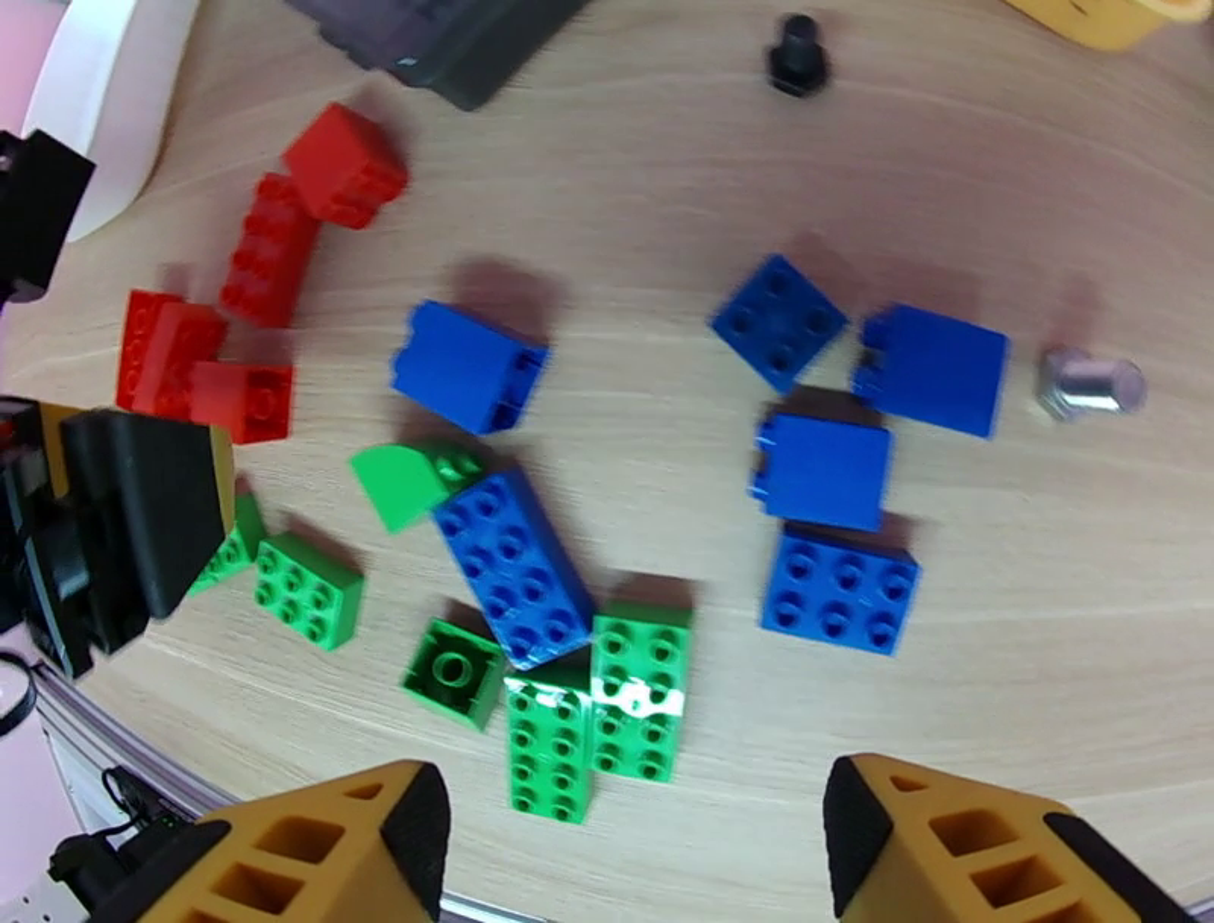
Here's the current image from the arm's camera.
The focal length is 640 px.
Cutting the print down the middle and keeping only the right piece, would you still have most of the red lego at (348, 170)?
No
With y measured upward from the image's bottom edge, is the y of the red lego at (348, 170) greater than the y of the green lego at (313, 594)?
Yes
